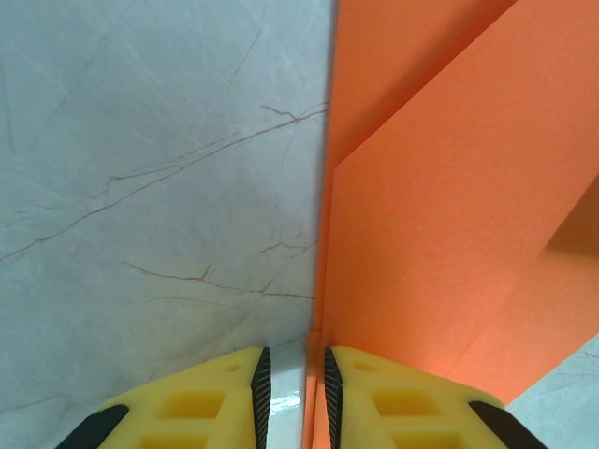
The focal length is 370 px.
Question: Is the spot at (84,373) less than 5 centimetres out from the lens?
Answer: No.

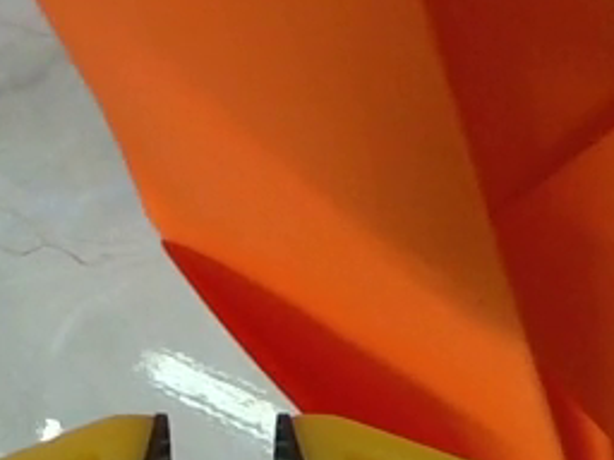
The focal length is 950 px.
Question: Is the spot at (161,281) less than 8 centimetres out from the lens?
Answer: No.

